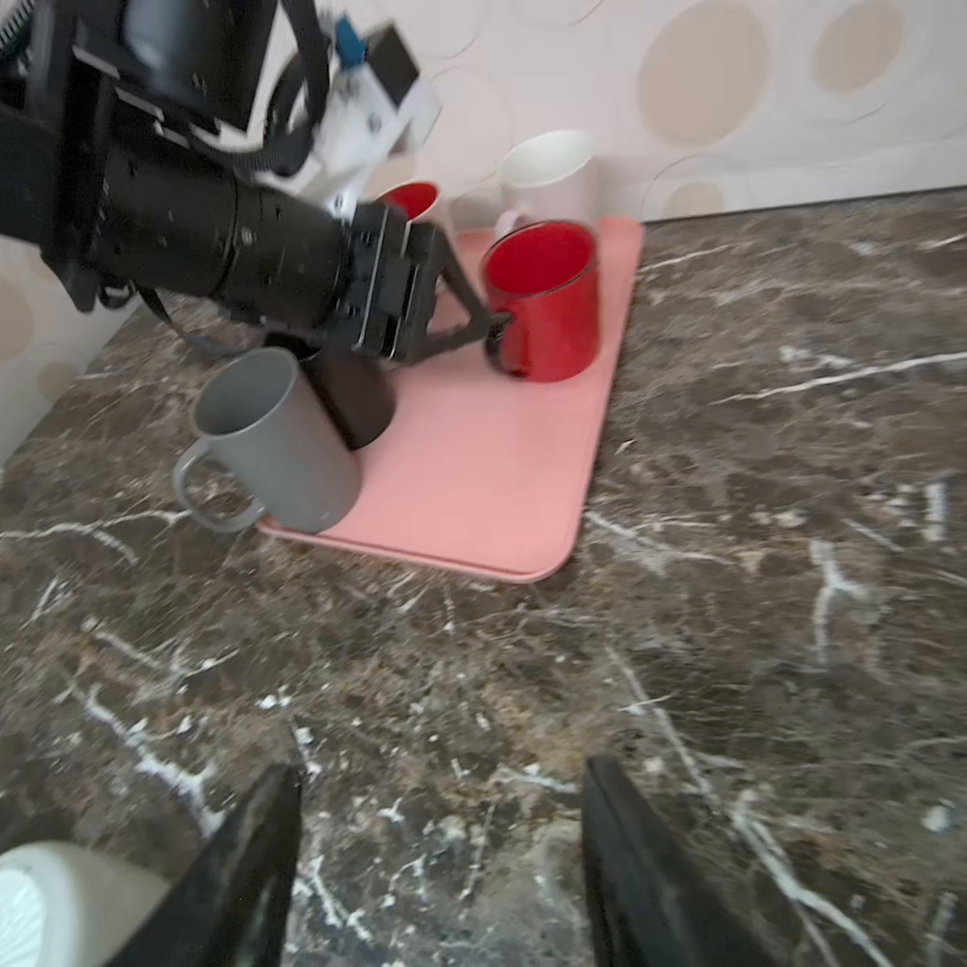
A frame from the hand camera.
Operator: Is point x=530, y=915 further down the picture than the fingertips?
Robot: yes
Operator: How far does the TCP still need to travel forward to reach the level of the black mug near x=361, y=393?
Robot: around 36.0 cm
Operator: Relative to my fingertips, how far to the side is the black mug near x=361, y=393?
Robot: left 5.8 cm
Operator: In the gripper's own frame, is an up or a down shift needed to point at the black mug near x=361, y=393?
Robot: down
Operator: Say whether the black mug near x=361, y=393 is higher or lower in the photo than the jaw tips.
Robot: higher
